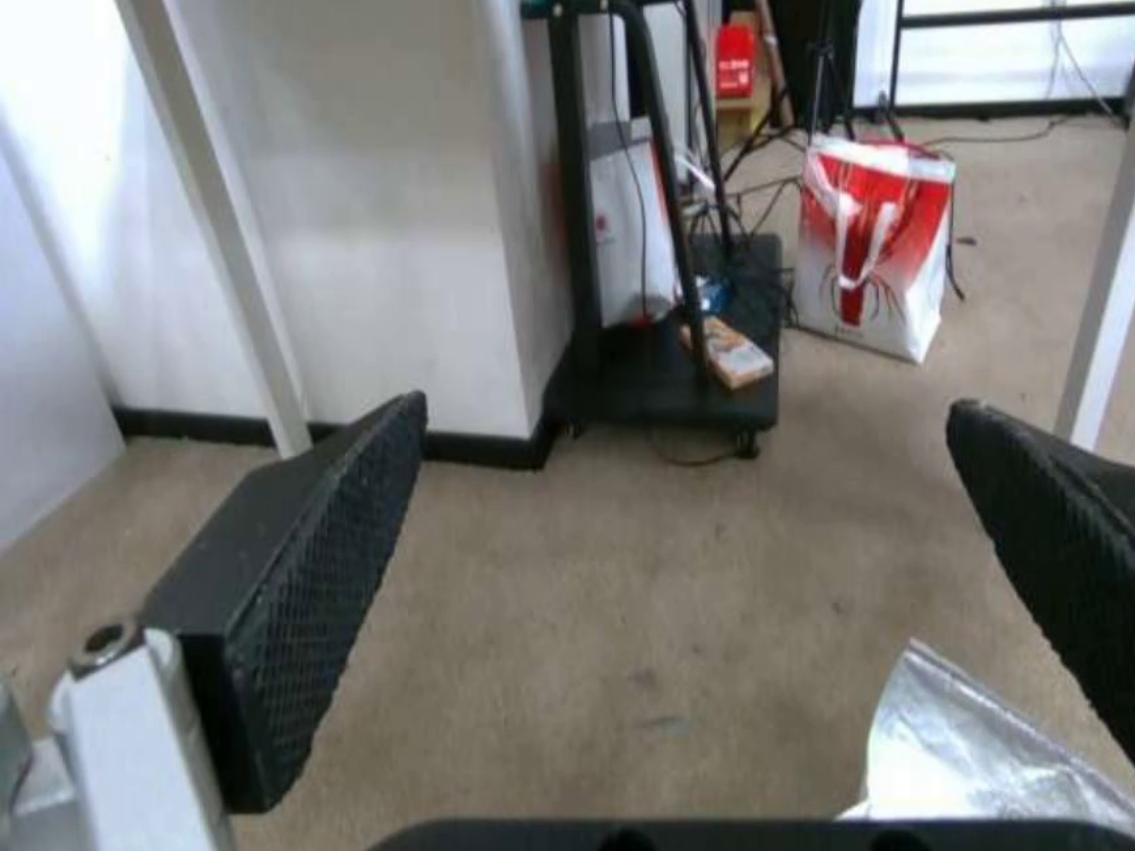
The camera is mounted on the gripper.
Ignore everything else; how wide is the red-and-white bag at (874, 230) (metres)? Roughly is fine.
About 0.28 m, judging by the image.

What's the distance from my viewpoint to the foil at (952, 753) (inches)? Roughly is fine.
Roughly 16 in.

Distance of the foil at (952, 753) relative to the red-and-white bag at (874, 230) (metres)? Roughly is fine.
The distance is about 0.93 m.

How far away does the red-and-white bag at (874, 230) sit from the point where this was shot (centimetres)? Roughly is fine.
Its depth is about 121 cm.

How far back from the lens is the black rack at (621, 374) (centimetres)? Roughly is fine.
Close to 116 cm.

